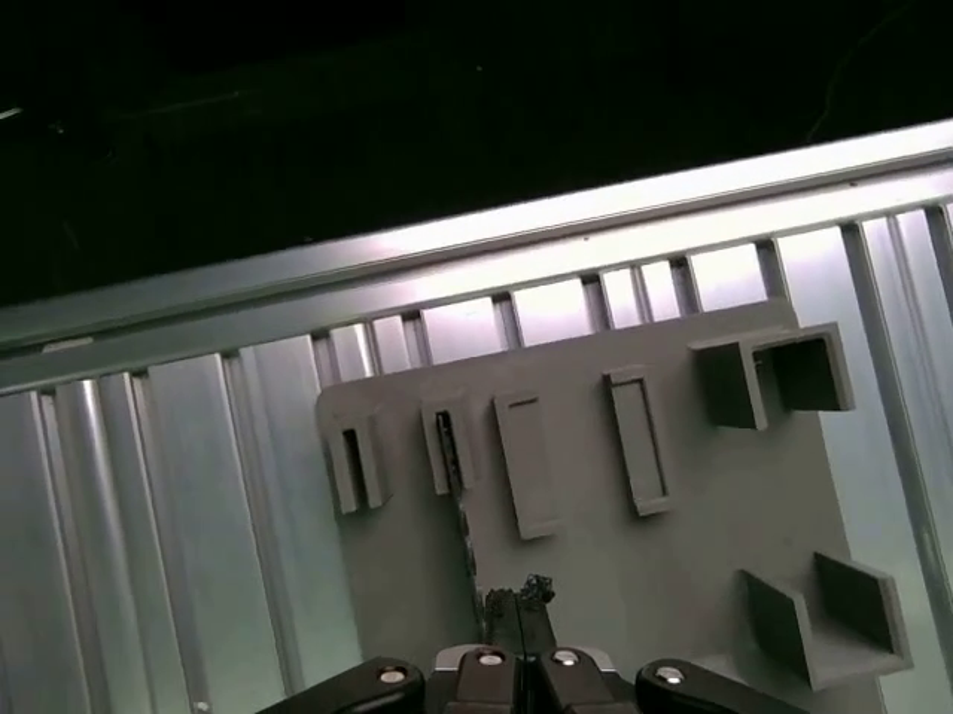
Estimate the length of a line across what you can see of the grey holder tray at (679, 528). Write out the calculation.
Real size ≈ 20.6 cm
Edge pixels: (353, 594), (837, 503)
Size in pixels = sqrt((837 - 353)^2 + (594 - 503)^2) = 492 px
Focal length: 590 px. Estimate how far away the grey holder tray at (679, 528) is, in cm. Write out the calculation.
Depth = focal length * real size / size in pixels = 590 * 20.6 / 492 = 24.7 cm
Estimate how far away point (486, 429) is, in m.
0.244
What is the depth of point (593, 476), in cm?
24.5
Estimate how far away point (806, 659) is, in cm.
20.5
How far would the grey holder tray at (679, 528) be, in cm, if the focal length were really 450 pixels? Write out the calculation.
Depth = focal length * real size / size in pixels = 450 * 20.6 / 492 = 18.8 cm
